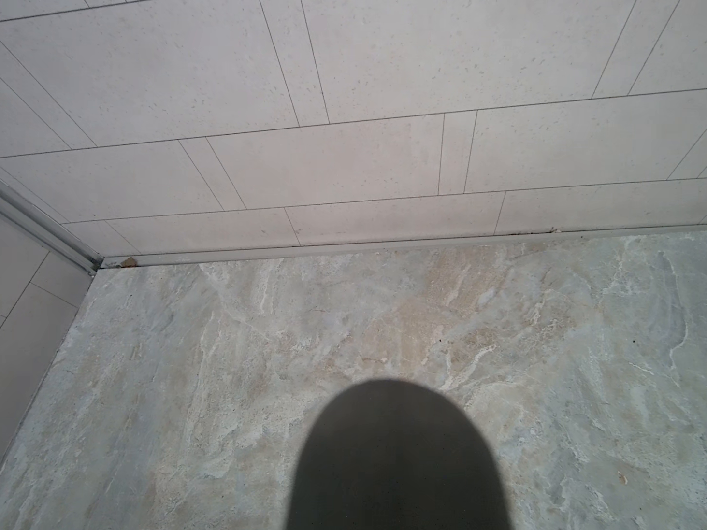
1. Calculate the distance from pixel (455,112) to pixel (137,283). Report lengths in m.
0.559 m
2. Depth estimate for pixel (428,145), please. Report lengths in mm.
413 mm
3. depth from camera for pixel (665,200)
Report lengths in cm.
45.1 cm
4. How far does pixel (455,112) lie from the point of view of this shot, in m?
0.376 m
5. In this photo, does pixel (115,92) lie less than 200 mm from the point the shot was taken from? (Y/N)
N
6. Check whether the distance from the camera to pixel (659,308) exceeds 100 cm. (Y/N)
N
